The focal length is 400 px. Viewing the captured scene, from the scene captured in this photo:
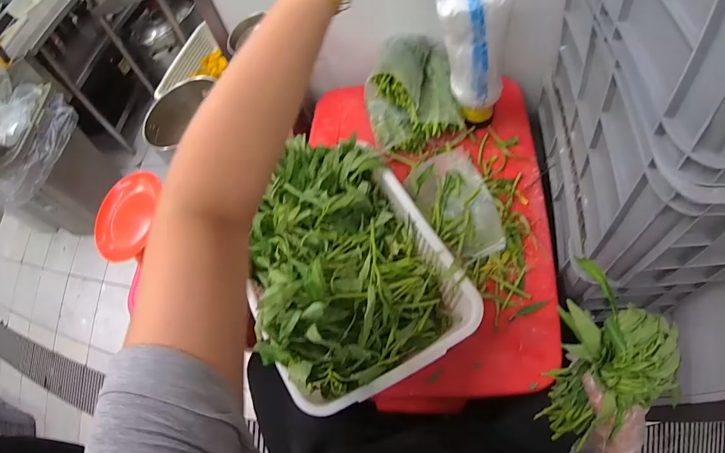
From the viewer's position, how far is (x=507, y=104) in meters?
0.793

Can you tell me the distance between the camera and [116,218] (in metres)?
0.598

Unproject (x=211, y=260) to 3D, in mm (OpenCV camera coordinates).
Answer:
(-109, 25, 269)

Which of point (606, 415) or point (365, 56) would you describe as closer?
point (606, 415)

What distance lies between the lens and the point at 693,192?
10.73 inches

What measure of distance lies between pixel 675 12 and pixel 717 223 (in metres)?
0.278

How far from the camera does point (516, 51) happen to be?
80.2cm

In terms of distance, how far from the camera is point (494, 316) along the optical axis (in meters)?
0.619

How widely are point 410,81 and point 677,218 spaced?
1.754 feet

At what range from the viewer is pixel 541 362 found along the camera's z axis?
1.890 ft

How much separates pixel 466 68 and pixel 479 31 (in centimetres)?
7.8

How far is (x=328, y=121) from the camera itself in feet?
2.803

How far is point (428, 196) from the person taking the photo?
711 millimetres

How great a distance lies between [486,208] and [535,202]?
4.10 inches

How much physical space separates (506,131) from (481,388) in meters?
0.510

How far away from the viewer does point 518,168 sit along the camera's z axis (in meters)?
0.719

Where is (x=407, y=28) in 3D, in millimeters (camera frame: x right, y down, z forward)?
(104, -486, 877)

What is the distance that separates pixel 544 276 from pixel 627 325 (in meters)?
0.349

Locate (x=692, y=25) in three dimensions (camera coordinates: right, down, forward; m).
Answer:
(0.269, -0.165, 0.206)
